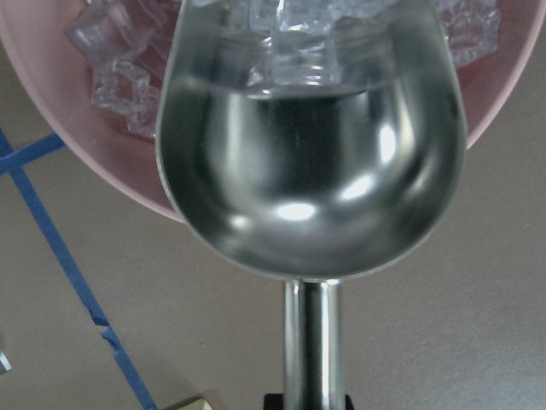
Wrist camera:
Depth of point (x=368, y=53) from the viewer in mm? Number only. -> 146
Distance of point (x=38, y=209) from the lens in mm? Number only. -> 260
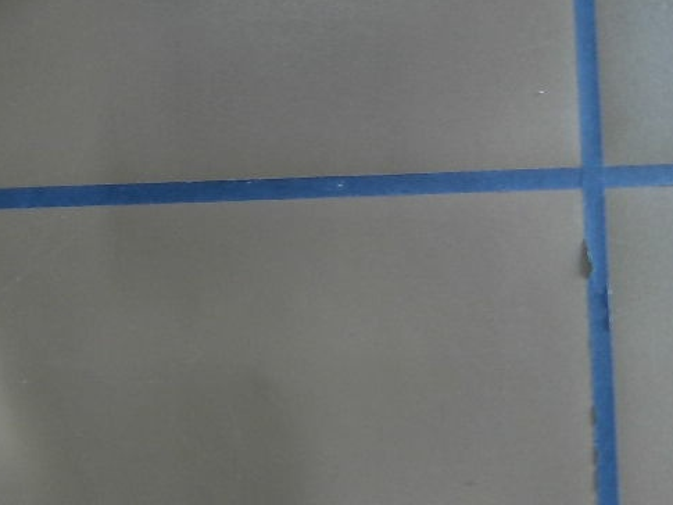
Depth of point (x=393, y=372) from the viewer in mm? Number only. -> 301
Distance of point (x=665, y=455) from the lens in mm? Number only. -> 305
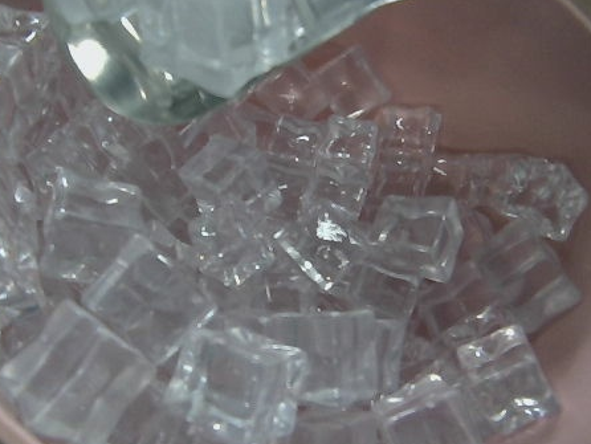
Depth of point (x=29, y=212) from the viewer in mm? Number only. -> 156
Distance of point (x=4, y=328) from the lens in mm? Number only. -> 136
